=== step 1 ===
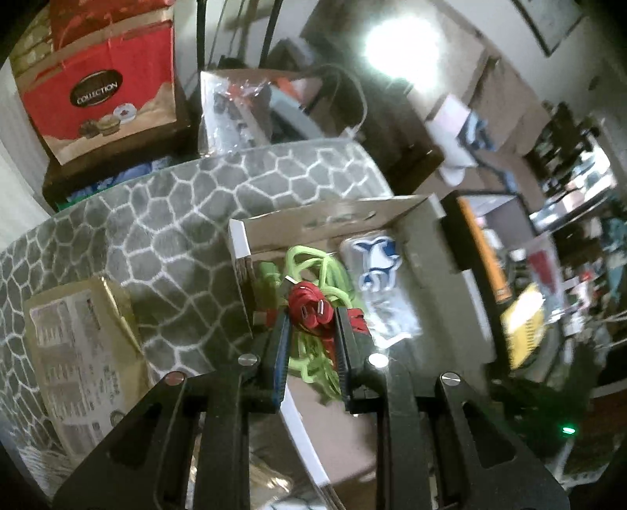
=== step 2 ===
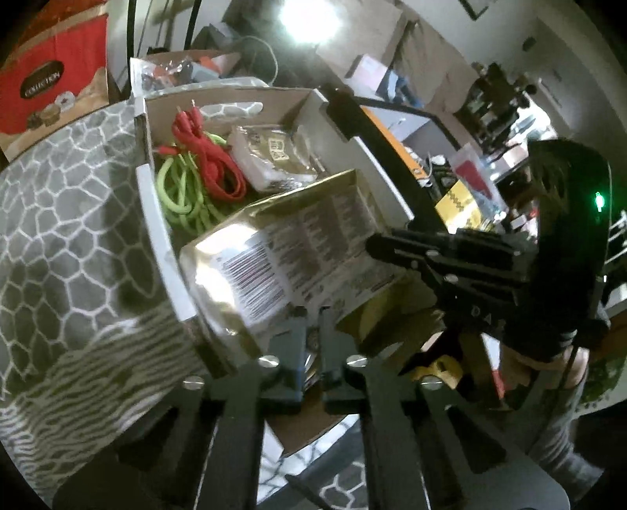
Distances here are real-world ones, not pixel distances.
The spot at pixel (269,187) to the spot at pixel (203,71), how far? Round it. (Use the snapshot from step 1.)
Looks like 18 in.
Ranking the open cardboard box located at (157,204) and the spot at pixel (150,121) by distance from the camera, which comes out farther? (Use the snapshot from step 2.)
The farther one is the spot at pixel (150,121).
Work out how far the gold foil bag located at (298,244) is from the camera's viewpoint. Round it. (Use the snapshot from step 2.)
It's 5 in away.
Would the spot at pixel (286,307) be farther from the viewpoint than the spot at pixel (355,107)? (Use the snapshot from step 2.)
No
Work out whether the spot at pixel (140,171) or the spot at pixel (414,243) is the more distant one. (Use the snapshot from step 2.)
It would be the spot at pixel (414,243).
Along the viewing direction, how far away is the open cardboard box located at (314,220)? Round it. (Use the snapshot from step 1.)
Depth: 7 in.
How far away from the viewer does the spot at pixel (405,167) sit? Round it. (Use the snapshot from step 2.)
Close to 10 in.
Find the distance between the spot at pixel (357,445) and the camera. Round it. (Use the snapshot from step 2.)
Roughly 6 in.
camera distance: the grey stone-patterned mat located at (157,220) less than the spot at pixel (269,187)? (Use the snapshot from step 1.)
Yes
